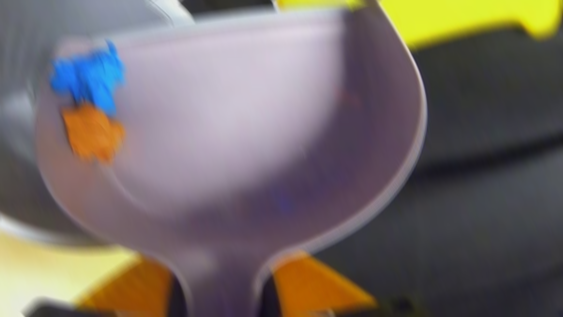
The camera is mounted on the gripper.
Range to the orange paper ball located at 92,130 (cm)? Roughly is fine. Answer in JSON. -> {"estimate_cm": 14}
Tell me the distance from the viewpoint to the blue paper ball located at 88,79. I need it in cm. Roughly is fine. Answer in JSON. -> {"estimate_cm": 15}
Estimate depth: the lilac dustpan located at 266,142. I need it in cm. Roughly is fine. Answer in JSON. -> {"estimate_cm": 17}
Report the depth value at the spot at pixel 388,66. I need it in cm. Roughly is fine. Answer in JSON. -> {"estimate_cm": 16}
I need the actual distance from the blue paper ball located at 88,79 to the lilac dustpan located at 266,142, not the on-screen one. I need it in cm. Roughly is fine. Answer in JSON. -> {"estimate_cm": 12}
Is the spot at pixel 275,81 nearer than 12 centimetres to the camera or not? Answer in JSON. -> {"estimate": false}
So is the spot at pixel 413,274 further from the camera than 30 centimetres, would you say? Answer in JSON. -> {"estimate": true}
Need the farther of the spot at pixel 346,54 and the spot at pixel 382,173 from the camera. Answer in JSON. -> {"estimate": "spot at pixel 346,54"}
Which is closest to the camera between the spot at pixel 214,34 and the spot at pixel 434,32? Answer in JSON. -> {"estimate": "spot at pixel 214,34"}
